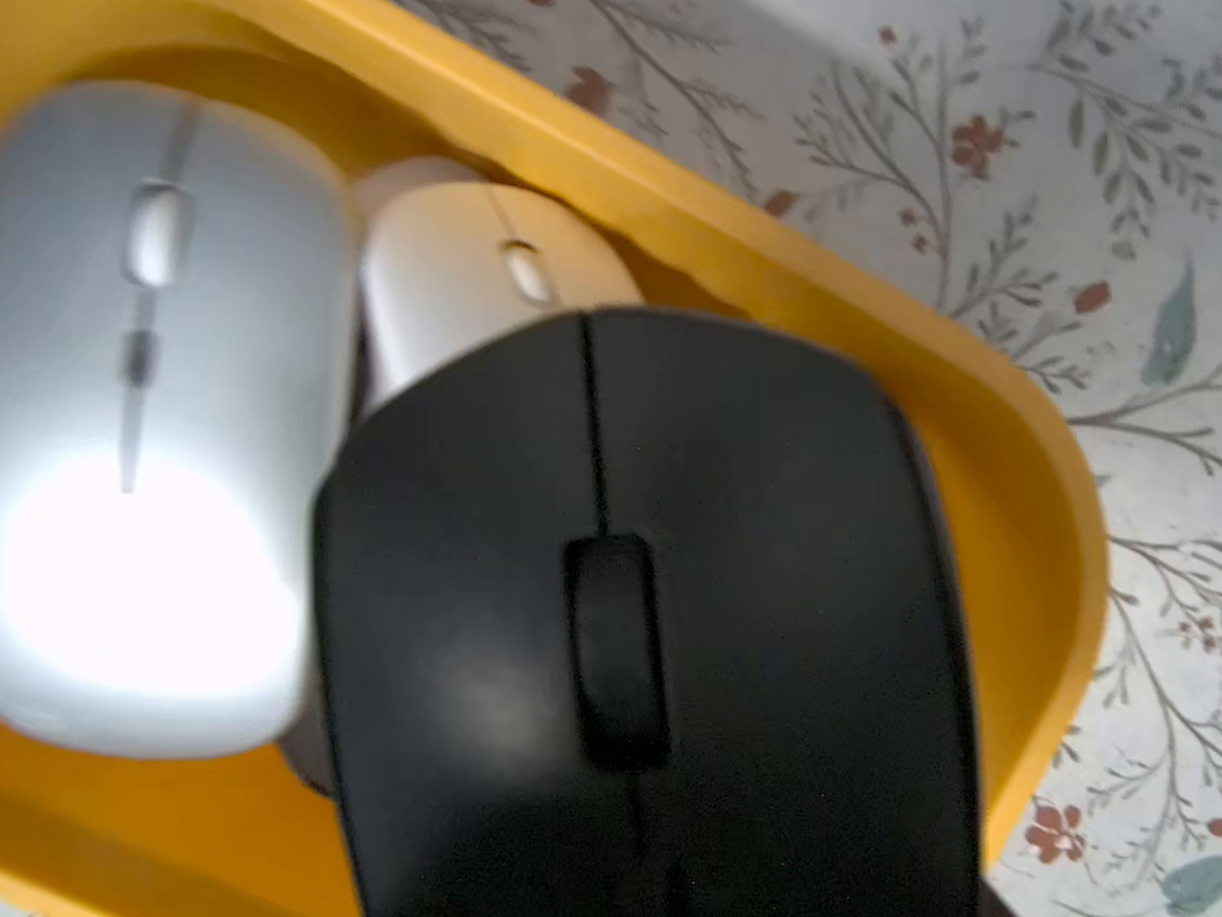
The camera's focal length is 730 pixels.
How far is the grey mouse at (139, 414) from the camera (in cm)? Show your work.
Actual size ~ 10.3 cm
Edges: (98, 752), (179, 93)
Size in the image = sqrt((179 - 98)**2 + (752 - 93)**2) = 664 px
Depth = focal length * actual size / size in the image = 730 * 10.3 / 664 = 11.3 cm
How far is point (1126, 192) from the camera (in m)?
0.19
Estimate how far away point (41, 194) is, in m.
0.11
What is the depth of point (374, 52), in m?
0.11
